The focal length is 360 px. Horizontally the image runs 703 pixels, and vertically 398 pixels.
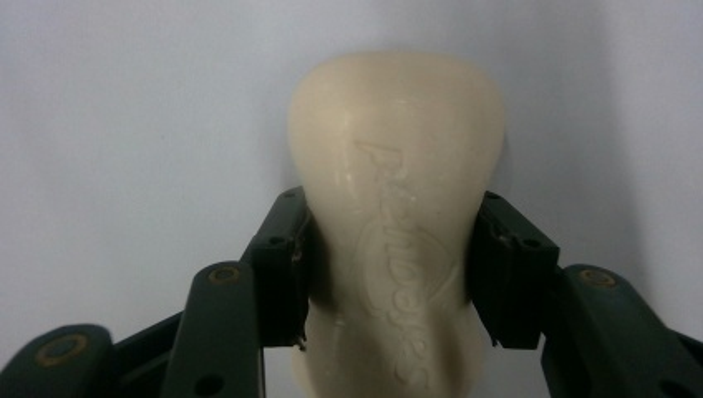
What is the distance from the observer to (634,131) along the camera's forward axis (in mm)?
107

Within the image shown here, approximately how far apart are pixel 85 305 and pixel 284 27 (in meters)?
0.110

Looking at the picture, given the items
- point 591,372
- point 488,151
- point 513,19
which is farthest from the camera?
point 513,19

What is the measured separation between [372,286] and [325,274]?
0.011 meters

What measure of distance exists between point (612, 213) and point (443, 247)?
74 millimetres

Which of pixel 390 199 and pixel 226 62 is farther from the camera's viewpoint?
pixel 226 62

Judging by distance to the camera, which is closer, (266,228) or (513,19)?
(266,228)

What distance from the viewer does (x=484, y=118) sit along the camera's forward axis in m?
0.075

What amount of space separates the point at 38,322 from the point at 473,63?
162mm

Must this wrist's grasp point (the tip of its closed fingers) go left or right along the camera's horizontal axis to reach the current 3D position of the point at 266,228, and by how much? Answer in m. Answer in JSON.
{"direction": "left", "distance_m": 0.027}

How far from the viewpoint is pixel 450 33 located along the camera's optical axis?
102 millimetres

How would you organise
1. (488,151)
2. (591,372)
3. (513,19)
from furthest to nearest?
(513,19)
(488,151)
(591,372)

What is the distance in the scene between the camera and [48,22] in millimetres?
102

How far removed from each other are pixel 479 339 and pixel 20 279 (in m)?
0.143

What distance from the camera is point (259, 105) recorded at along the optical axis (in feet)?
0.348

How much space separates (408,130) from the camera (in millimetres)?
68

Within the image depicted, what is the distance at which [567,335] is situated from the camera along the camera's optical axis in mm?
64

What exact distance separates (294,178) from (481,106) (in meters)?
0.058

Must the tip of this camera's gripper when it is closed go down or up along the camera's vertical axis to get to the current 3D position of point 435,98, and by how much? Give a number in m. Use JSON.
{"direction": "up", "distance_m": 0.028}

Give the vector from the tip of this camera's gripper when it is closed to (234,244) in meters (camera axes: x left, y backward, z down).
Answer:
(0.046, -0.002, 0.006)

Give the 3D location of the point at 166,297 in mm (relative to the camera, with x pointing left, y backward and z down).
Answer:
(60, -118, 32)

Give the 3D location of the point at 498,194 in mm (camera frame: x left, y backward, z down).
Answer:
(-46, -111, -2)

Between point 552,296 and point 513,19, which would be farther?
point 513,19

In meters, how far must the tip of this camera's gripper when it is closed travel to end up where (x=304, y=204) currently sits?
0.034

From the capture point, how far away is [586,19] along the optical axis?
101 millimetres

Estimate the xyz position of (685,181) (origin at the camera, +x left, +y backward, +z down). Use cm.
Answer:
(-10.3, -11.0, -0.6)

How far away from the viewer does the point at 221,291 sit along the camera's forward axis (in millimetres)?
62
